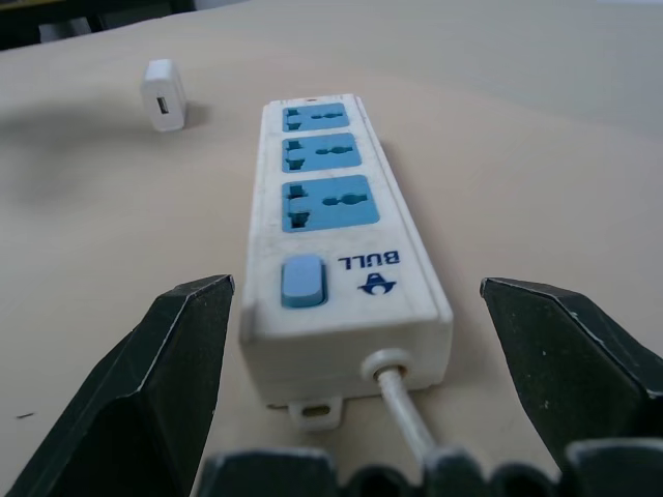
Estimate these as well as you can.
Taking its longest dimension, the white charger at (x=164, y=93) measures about 55 millimetres.
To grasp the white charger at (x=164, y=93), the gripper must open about 28 millimetres.
